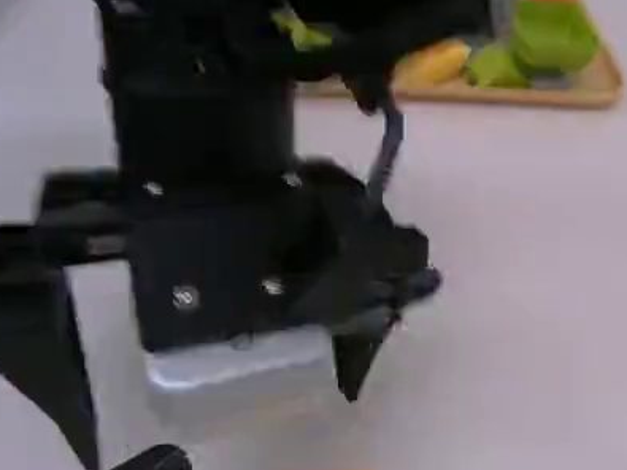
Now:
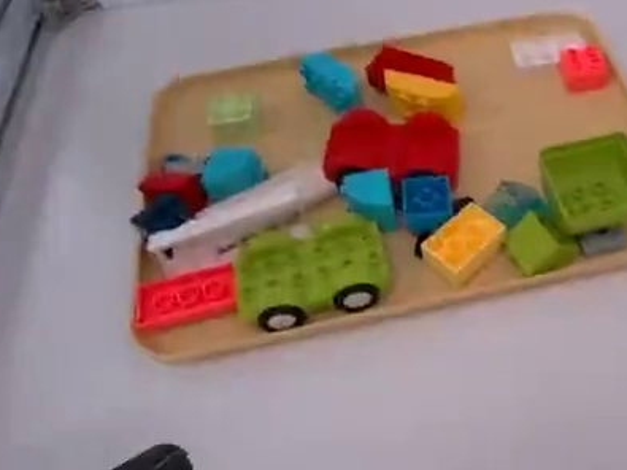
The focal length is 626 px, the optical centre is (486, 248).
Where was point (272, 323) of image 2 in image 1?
hidden
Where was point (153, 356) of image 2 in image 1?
hidden
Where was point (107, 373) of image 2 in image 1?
[86, 82]
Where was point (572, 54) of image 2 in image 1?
out of view
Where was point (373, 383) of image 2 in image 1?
[338, 133]
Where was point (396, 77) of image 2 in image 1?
out of view
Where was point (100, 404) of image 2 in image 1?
[77, 100]
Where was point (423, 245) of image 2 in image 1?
hidden
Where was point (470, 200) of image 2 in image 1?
hidden
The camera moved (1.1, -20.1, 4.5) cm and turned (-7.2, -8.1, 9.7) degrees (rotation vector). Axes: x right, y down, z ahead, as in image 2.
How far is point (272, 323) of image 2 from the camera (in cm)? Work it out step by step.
Match in image 1: hidden, so can't triangulate
Depth ≈ 38.4 cm
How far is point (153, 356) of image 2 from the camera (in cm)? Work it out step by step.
Match in image 1: hidden, so can't triangulate
Depth ≈ 38.3 cm
